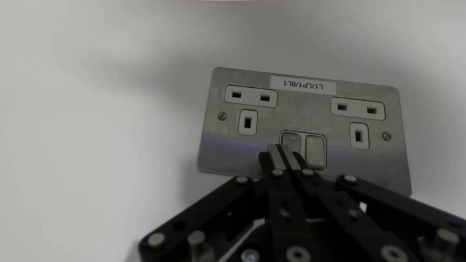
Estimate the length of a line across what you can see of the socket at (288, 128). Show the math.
True size ~ 14.6 cm
Edge pixels: (204, 118), (405, 142)
Apparent size = sqrt((405 - 204)**2 + (142 - 118)**2) = 202 px
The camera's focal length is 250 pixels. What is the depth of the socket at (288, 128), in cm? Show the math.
Distance = focal length * true size / apparent size = 250 * 14.6 / 202 = 18.1 cm
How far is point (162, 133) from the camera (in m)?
0.183
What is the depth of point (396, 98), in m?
0.192
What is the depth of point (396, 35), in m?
0.216
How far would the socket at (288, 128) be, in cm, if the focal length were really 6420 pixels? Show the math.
Distance = focal length * true size / apparent size = 6420 * 14.6 / 202 = 464.0 cm
